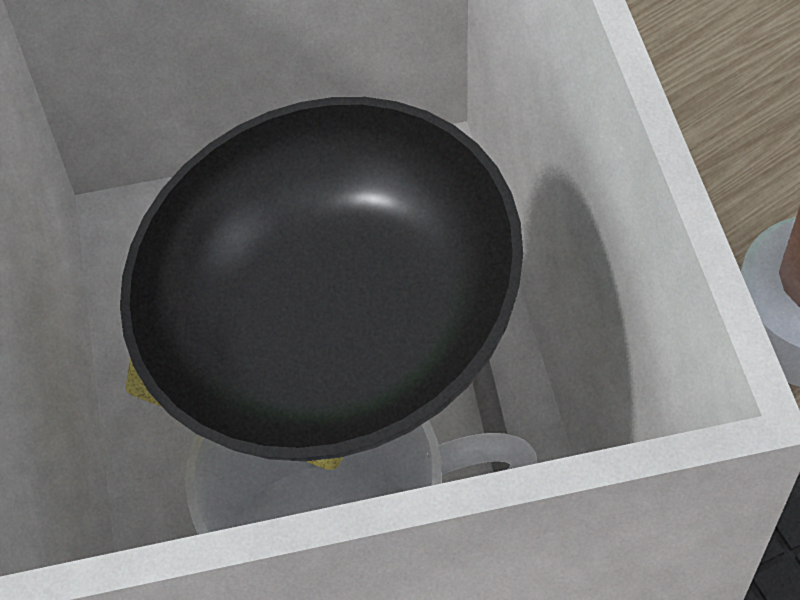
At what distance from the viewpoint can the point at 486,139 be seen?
2.029 feet

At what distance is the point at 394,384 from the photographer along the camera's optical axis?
1.368 ft

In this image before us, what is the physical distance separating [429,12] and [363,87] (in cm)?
4.9

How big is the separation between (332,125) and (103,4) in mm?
159

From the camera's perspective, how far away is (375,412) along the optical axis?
1.347ft

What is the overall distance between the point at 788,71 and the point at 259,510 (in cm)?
32.8

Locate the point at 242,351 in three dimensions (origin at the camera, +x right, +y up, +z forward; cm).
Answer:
(-4.8, -1.6, 43.3)

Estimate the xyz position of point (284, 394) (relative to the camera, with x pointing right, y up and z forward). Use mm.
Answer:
(-34, -28, 423)

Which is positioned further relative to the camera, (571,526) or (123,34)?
(123,34)

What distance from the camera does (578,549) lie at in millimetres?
344

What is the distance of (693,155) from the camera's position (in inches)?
25.53

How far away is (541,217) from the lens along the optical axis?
533 mm

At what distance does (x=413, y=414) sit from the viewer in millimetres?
382

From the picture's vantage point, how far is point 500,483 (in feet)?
1.045

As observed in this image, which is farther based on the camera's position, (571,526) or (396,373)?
(396,373)

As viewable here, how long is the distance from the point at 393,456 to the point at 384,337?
4.71 inches

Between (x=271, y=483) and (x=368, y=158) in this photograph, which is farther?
(x=271, y=483)

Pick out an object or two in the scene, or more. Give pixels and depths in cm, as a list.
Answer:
- bowl [322, 278]: 44.0 cm
